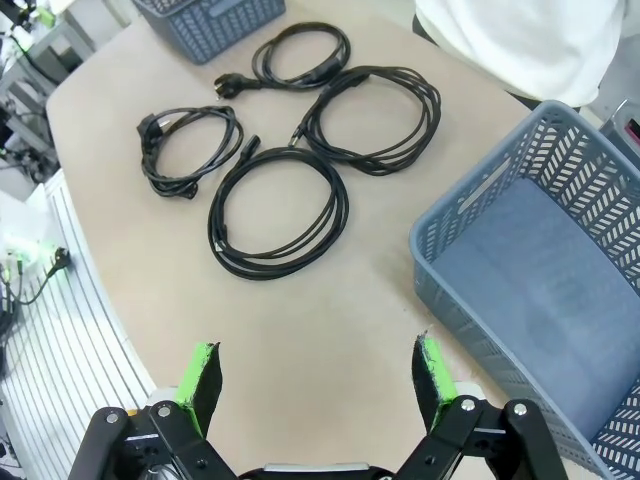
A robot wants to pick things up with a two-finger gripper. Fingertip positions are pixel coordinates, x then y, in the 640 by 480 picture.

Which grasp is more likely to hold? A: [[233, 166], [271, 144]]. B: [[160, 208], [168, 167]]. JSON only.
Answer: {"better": "B", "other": "finger_hits_object"}

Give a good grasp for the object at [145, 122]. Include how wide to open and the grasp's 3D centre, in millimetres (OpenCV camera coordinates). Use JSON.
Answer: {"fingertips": [[215, 124], [238, 106]], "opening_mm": 43, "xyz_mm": [-135, -193, 490]}

